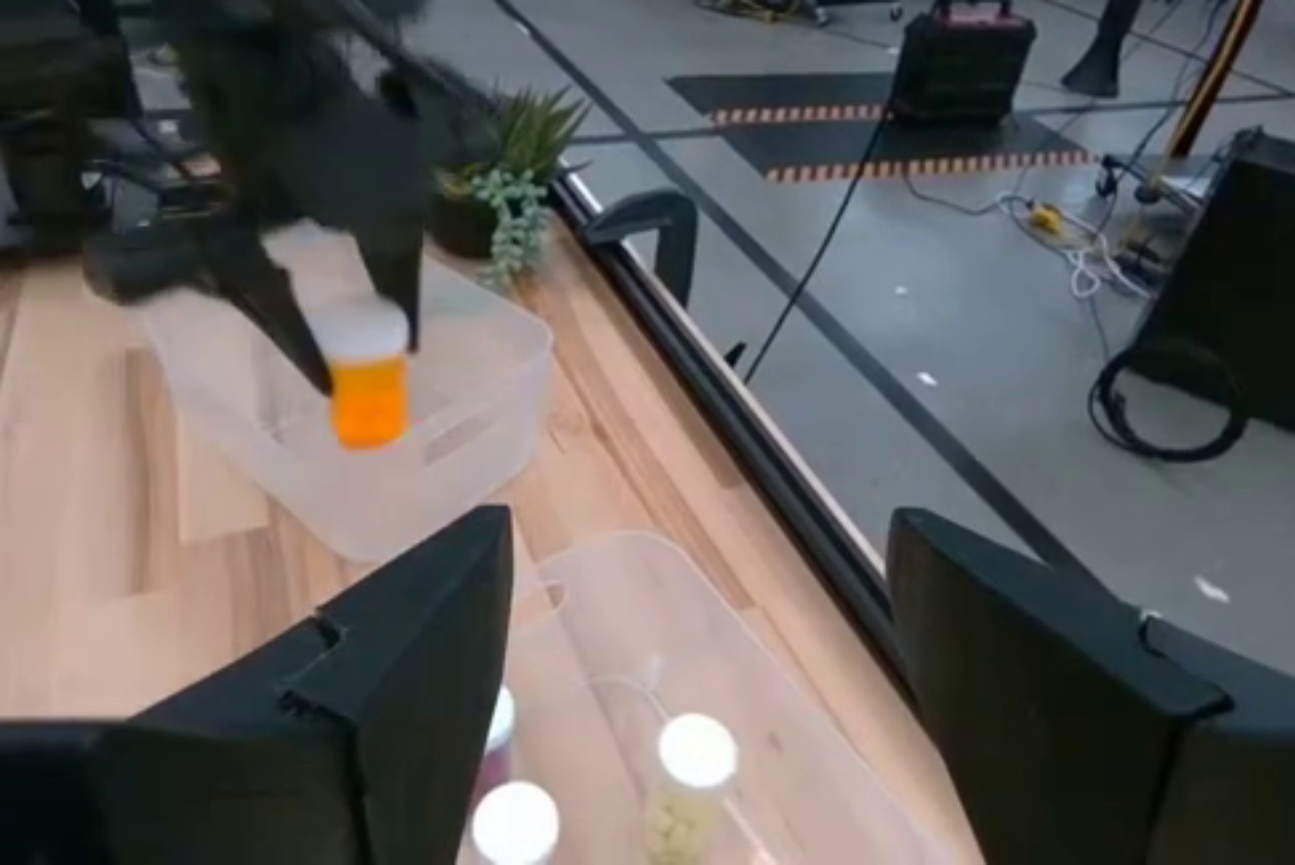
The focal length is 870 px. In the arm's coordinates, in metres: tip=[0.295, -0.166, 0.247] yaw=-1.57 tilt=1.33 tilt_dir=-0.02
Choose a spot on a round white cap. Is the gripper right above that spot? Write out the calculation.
Round white cap: at (698, 743)
Going straight down, the gripper lands: below the picture
Offset right in the picture ≈ 0.030 m
Offset up in the picture ≈ 0.093 m
Picture right, in the arm's axes = (cos(yaw), sin(yaw)) = (cos(-1.57), sin(-1.57)) = (0.001, -1.000)
Picture up, in the arm's axes = (-sin(yaw), cos(yaw)) = (1.000, 0.001)
Move = offset right * picture right + offset up * picture up = 0.030 * (0.001, -1.000) + 0.093 * (1.000, 0.001) = (0.093, -0.030) m
New position = tip + move = (0.295, -0.166) + (0.093, -0.030) = (0.388, -0.196) m
Distance to move = sqrt(0.093^2 + (-0.030)^2) = 0.098 m
Lined up (within 0.02 m)? 0.098 >= 0.02, so no
